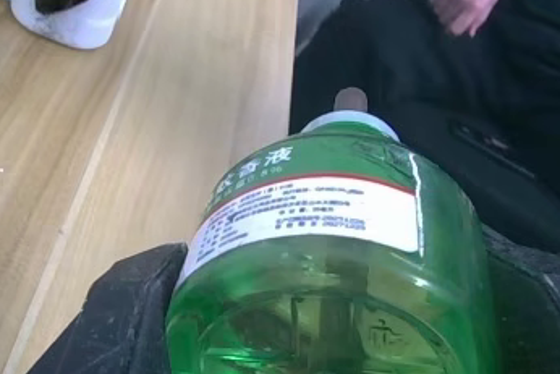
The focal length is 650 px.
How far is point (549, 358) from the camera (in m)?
0.069
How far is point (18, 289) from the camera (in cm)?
24.5
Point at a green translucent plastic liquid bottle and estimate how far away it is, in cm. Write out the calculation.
Pixel: (330, 324)
Edges: (170, 310), (485, 274)
Size in pixels = √((485 − 170)² + (310 − 274)²) = 317 px
True size ≈ 4.0 cm
Depth = focal length × true size ÷ size in pixels = 650 × 4.0 ÷ 317 = 8.2 cm
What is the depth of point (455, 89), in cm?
91.8
